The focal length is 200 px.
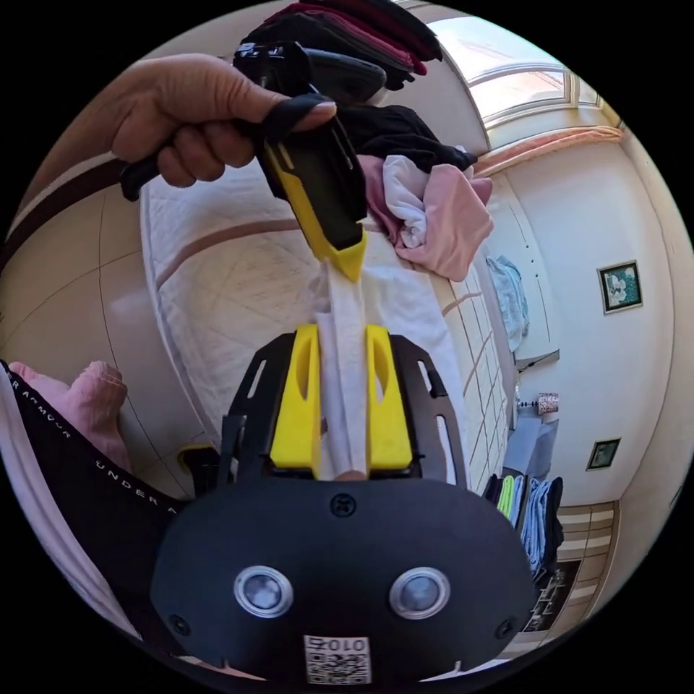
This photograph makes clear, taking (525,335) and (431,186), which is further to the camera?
(525,335)

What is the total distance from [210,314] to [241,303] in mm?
28

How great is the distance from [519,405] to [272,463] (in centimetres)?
247.7

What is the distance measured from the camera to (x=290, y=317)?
169mm

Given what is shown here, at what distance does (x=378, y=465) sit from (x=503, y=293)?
172.4 centimetres

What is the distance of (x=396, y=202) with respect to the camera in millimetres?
219

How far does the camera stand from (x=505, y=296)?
4.018 feet

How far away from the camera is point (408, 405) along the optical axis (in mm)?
78

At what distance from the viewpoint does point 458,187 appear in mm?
184

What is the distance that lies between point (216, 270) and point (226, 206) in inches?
2.66

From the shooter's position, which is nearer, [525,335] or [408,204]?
[408,204]

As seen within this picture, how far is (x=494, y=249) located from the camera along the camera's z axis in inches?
53.36

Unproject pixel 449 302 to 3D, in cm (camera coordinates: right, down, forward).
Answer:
(23.9, -12.2, 42.9)

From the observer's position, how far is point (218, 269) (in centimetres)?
14.0

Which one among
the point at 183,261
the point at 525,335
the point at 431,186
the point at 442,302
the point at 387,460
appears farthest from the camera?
the point at 525,335

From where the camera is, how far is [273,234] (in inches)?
6.43

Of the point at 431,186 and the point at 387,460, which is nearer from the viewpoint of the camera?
the point at 387,460

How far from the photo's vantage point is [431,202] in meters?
0.20

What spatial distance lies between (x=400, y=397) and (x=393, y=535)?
0.168 ft

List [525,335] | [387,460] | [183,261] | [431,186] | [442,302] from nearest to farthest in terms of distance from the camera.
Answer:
[387,460] → [183,261] → [431,186] → [442,302] → [525,335]

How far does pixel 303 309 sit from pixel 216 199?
0.14 metres

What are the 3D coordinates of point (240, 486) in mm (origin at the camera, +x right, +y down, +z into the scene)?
(-31, 38, 47)

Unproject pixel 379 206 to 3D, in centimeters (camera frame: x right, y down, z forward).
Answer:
(4.5, -20.2, 23.1)
